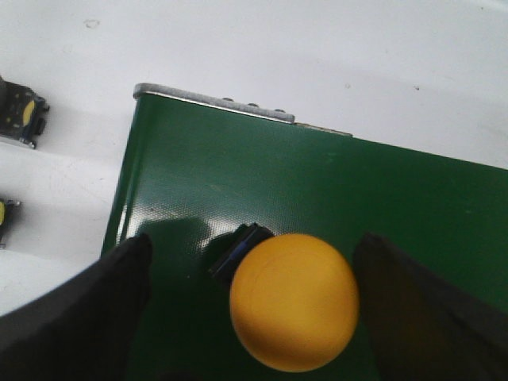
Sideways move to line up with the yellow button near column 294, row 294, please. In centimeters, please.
Something like 1.2 centimeters right.
